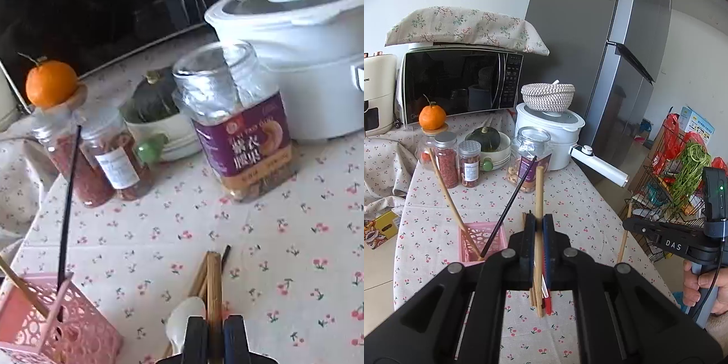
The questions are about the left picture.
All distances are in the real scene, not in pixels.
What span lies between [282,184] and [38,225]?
36.8 centimetres

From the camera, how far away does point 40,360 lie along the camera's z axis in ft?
0.839

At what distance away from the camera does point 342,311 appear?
0.893 feet

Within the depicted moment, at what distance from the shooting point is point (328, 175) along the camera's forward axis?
40.1 cm

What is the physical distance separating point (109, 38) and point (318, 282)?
0.530 meters

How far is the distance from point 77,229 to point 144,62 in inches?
13.87

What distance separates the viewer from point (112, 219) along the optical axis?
48.4 cm

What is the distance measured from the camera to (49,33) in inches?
22.77

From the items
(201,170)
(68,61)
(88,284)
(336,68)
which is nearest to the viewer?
(336,68)

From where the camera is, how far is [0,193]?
0.707 meters

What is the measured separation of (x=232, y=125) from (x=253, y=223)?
10.8cm

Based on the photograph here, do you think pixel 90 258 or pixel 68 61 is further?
pixel 68 61

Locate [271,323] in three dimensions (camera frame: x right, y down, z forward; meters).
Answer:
(0.076, 0.120, 0.291)

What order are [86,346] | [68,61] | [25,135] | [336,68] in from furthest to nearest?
[25,135], [68,61], [336,68], [86,346]

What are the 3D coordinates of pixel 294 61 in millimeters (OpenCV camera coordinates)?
(117, -133, 372)

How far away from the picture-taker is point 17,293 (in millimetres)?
305

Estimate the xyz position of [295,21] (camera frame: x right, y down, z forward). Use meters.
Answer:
(0.107, -0.164, 0.330)

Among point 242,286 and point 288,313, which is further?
point 242,286

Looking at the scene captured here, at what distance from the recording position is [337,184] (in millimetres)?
385

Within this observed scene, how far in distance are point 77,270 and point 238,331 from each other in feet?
1.202

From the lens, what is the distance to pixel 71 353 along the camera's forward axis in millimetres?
267

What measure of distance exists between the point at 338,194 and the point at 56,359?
0.323m

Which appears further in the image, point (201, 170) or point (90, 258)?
point (201, 170)
